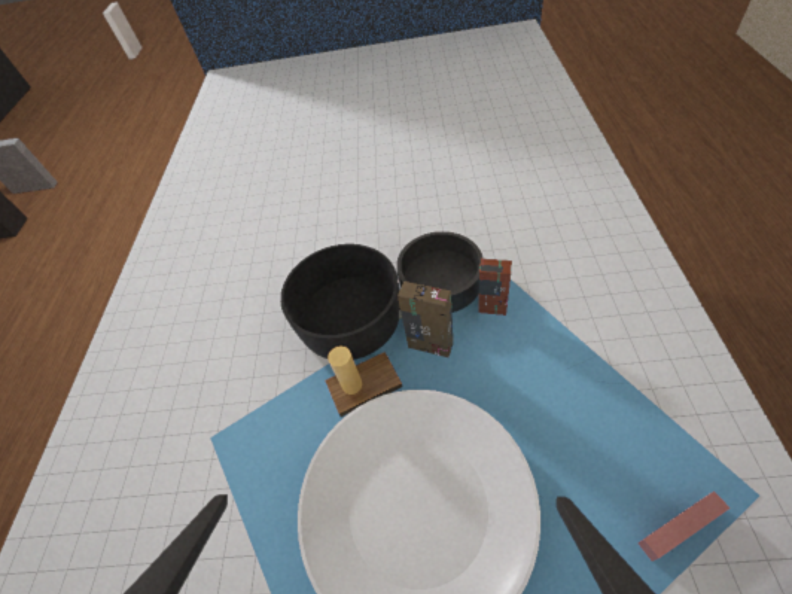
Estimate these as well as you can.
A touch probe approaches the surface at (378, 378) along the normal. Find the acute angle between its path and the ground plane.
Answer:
~90 deg.
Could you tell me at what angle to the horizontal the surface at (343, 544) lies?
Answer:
~25 deg.
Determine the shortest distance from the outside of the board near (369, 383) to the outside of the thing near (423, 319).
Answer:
~2.4 centimeters.
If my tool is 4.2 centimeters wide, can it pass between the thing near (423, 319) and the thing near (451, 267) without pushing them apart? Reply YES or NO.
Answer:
NO.
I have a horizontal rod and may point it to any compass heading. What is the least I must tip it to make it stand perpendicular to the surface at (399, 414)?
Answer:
~61 deg.
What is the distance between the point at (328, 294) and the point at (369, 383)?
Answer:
~13.3 centimeters.
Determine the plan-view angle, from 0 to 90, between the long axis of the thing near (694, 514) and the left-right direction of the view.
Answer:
~27 deg.
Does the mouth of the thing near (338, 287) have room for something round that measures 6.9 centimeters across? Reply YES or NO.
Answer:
YES.
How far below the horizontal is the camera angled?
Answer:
~52 deg.
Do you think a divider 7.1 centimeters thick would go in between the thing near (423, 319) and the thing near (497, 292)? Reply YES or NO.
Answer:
NO.
